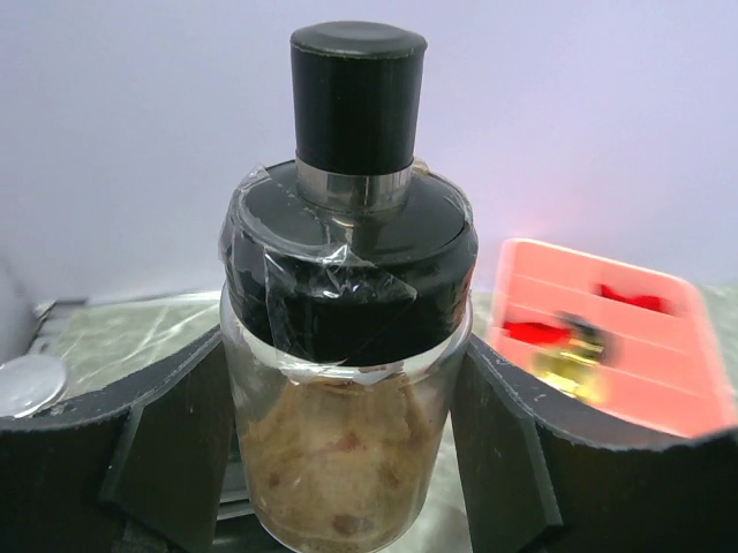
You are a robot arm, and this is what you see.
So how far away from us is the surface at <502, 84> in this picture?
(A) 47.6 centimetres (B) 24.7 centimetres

A

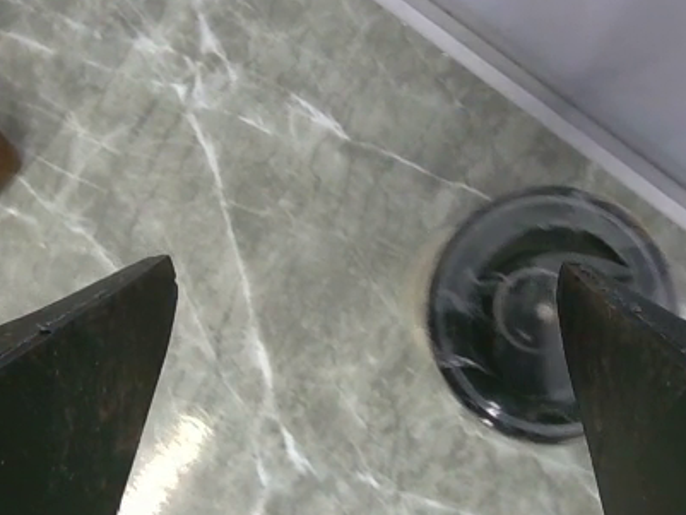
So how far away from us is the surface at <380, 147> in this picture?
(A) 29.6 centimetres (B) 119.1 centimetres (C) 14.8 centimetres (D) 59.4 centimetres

A

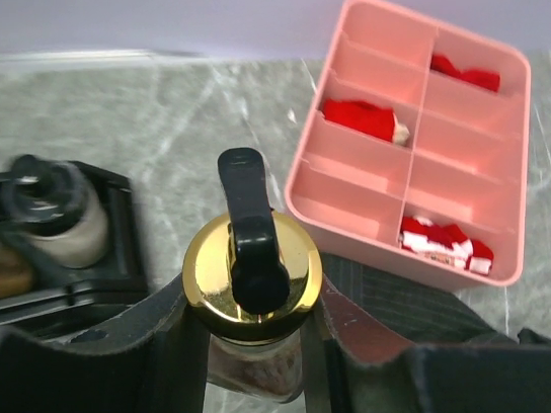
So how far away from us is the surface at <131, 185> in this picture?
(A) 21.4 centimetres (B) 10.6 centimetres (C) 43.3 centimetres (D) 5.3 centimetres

C

